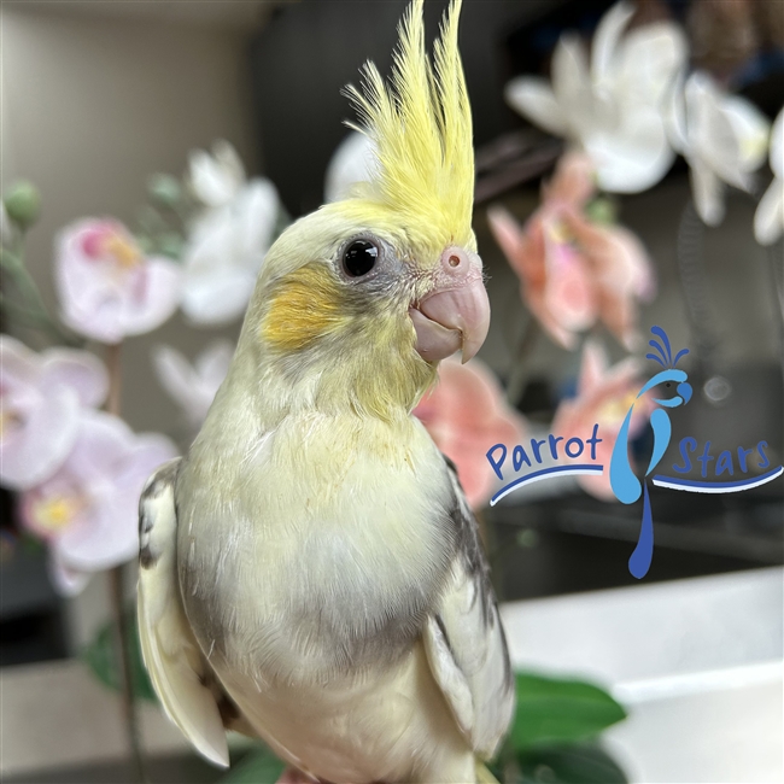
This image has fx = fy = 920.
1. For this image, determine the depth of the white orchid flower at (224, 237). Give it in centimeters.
Approx. 40.3 centimeters
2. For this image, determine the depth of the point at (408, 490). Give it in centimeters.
Approx. 28.0 centimeters
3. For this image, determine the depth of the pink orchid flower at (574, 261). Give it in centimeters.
Approx. 39.1 centimeters
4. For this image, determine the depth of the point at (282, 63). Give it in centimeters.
Approx. 44.9 centimeters
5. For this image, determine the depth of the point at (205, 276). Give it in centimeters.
Approx. 40.9 centimeters
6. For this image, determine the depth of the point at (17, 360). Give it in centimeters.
Approx. 37.7 centimeters
